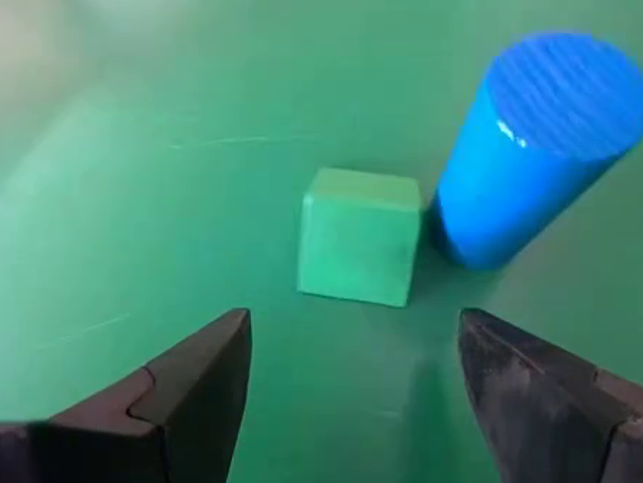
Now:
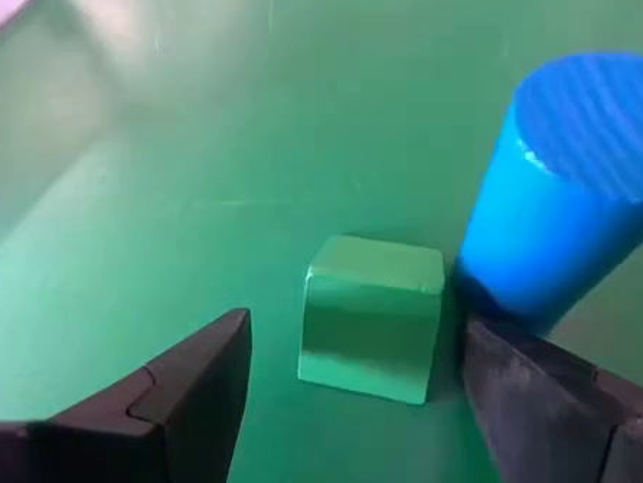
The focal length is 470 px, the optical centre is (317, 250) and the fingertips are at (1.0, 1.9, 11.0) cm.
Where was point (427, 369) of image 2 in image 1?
[408, 279]
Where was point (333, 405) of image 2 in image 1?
[327, 313]
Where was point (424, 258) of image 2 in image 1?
[404, 188]
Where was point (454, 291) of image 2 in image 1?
[431, 221]
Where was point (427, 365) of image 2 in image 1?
[408, 276]
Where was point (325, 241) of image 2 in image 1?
[316, 172]
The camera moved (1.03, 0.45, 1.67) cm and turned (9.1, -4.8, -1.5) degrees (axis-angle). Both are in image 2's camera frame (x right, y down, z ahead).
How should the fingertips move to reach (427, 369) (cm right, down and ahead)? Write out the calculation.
In image 1: (408, 279)
Lens distortion: small
Without the rotation = (408, 279) rotated by (-9.1, 4.8, 1.5) degrees = (451, 360)
Shift in x = 451 - 427 = 24 px
Pixels from centre = 451 - 317 = 134 px
Depth = (focal length * move right - pixels from centre * move ahead) / shift = (470 * 1.03 - 134 * 1.67) / 24 = (484.1 - 223.78) / 24 = 260.32 / 24 = 10.8 cm
Right of the camera = (x - centre x) * depth / focal length = (427 - 317) * 10.8 / 470 = 2.5 cm
Down from the camera = (y - centre y) * depth / focal length = (369 - 250) * 10.8 / 470 = 2.7 cm
Offset = (right, down, depth) - fingertips = (2.5, 2.7, 10.8) - (1.0, 1.9, 11.0) = (1.5, 0.8, -0.2) cm
If I closed now, would that point be between the fingertips? yes
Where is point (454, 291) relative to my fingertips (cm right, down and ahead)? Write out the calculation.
In image 1: (431, 221)
Lens distortion: small
Without the rotation = (431, 221) rotated by (-9.1, 4.8, 1.5) degrees = (474, 300)
Shift in x = 474 - 454 = 20 px
Pixels from centre = 474 - 317 = 157 px
Depth = (focal length * move right - pixels from centre * move ahead) / shift = (470 * 1.03 - 157 * 1.67) / 20 = (484.1 - 262.19) / 20 = 221.91 / 20 = 11.1 cm
Right of the camera = (x - centre x) * depth / focal length = (454 - 317) * 11.1 / 470 = 3.2 cm
Down from the camera = (y - centre y) * depth / focal length = (291 - 250) * 11.1 / 470 = 1.0 cm
Offset = (right, down, depth) - fingertips = (3.2, 1.0, 11.1) - (1.0, 1.9, 11.0) = (2.2, -0.9, 0.1) cm
If I closed now, would that point be between the fingertips? maybe
